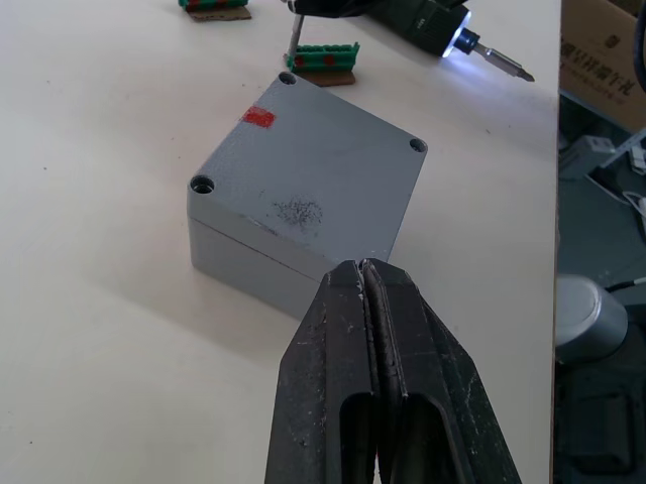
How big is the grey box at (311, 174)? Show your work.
Actual size ≈ 9.1 cm
Endpoints: (252, 293), (347, 103)
Size in the image = √((347 - 252)² + (293 - 103)²) = 212 px
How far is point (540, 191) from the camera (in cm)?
27.0
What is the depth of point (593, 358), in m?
0.35
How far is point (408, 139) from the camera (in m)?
0.17
